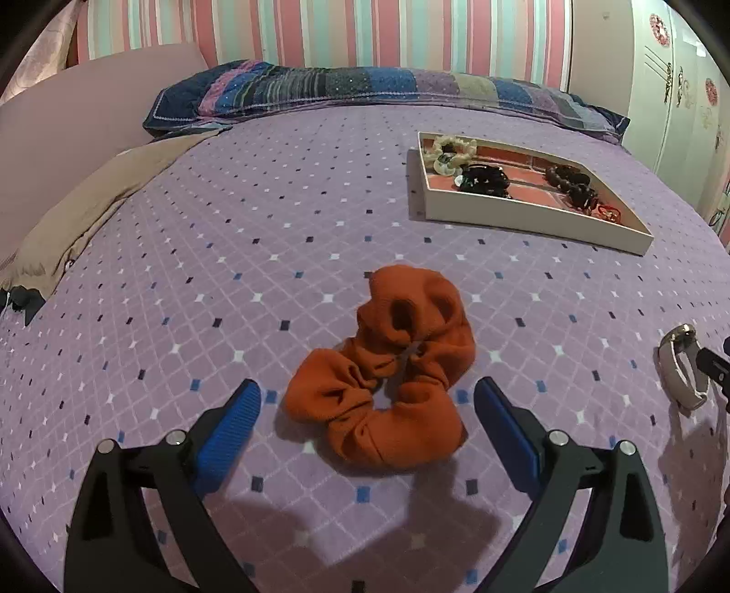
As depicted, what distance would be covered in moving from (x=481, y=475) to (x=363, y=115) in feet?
2.77

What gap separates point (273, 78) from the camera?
886mm

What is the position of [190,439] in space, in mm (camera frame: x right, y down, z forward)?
(-55, 43, 67)

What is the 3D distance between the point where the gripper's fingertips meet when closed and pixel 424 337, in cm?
3.3

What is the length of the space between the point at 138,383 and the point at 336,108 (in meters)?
0.97

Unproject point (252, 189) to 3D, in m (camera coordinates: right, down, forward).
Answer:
(-0.158, -0.153, 0.350)

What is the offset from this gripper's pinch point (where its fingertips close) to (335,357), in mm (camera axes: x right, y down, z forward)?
(-14, -7, 2)

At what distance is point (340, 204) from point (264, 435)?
0.25 metres

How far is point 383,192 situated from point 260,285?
193mm

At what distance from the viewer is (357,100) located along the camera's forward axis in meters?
0.81

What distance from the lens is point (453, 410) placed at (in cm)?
10.5

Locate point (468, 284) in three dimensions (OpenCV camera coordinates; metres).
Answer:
(0.080, -0.012, 0.209)

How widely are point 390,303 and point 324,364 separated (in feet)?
0.14

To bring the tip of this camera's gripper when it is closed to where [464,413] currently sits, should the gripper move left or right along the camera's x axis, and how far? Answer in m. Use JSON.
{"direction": "right", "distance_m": 0.054}

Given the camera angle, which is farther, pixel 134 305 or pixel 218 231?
pixel 218 231

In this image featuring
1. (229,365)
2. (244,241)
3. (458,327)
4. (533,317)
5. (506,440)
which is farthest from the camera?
(244,241)

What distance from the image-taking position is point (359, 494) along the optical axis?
112mm

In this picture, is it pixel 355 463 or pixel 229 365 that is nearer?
pixel 355 463

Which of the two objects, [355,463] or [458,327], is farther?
[458,327]

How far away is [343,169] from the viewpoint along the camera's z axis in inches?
15.07

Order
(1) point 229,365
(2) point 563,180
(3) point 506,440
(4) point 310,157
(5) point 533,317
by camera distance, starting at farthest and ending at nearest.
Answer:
1. (4) point 310,157
2. (2) point 563,180
3. (5) point 533,317
4. (1) point 229,365
5. (3) point 506,440

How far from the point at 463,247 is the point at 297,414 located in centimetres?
20.2

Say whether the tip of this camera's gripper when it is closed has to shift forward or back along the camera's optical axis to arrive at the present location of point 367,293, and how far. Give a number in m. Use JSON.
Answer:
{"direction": "forward", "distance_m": 0.072}

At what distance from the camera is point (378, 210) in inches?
11.49

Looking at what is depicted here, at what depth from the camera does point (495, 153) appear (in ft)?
1.34

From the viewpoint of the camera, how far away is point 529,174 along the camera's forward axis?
1.234 feet

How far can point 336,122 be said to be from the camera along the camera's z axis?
24.88 inches
